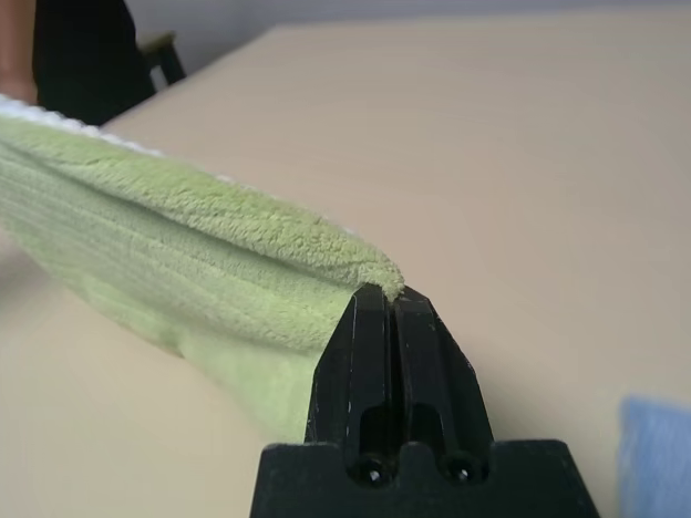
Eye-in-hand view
From the lens, the person seen at <59, 51> is about 74.8 centimetres away.
The estimated distance from point <309, 84> to point <482, 152> is 38.0 centimetres.
Comparing point <150, 45> with point <602, 100>, the object at greater depth is point <150, 45>.
With point <591, 167> set to zero depth, point <309, 84> sits at 31.2 centimetres.
For point <666, 268> versus point <482, 152>, the deeper object is point <482, 152>.
